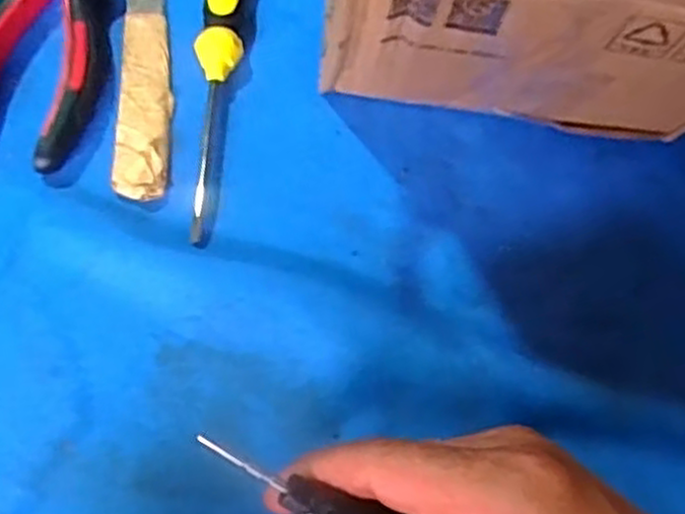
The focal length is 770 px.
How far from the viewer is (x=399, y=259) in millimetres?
321

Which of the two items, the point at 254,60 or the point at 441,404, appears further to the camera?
the point at 254,60

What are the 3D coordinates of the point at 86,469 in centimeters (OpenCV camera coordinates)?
(-9.7, 8.0, 27.6)

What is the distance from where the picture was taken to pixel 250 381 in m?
0.298

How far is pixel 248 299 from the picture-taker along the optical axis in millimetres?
305

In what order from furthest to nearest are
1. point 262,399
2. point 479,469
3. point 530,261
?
point 530,261 → point 262,399 → point 479,469

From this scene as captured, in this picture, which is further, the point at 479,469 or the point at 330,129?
the point at 330,129

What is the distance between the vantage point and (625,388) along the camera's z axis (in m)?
0.310

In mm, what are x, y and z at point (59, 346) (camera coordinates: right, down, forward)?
(-113, 36, 294)

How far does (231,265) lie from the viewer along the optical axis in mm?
309

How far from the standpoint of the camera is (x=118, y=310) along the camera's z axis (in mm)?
301

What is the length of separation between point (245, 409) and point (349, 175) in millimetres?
110

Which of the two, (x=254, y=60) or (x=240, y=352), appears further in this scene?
(x=254, y=60)

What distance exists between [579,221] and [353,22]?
0.128 meters

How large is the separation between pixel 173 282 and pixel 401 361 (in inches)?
3.77

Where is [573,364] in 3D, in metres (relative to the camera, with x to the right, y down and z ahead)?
(0.090, 0.044, 0.312)

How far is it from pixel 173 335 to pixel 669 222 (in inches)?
8.43

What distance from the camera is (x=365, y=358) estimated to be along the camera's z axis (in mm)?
302

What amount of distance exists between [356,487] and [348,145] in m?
0.158

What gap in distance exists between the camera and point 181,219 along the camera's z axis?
31.7 centimetres

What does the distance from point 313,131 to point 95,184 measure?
0.318 feet

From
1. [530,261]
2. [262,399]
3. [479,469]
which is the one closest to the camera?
[479,469]

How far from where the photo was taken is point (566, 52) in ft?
0.947
